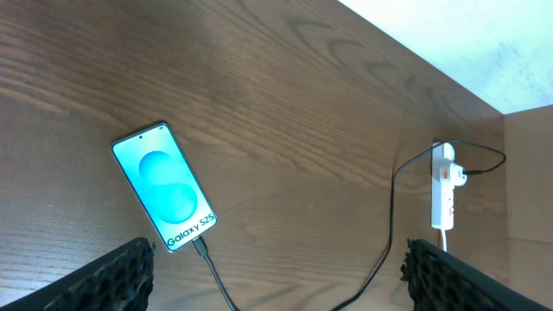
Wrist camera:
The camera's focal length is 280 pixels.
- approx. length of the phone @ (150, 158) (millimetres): 145
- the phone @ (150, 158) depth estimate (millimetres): 331
